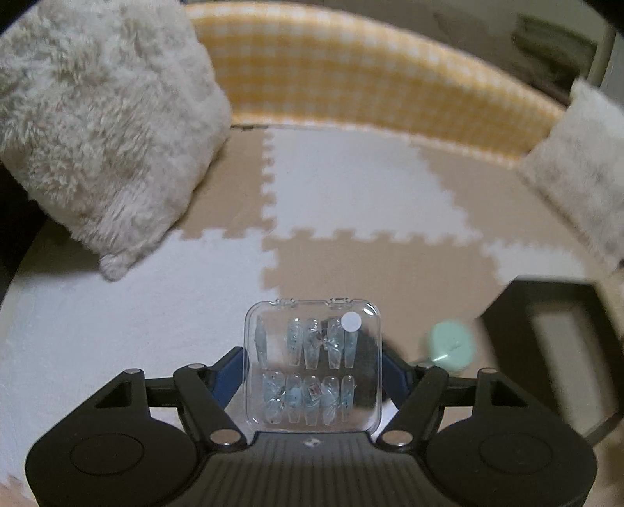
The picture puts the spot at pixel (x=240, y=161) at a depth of 0.39 m.
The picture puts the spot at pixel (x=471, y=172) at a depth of 0.49 m.
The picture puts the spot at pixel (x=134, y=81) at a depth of 0.18 m.
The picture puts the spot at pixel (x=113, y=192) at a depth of 0.21 m.
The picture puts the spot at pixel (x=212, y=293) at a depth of 0.25 m.
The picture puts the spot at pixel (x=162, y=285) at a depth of 0.25 m.
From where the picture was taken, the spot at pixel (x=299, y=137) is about 0.46 m away.
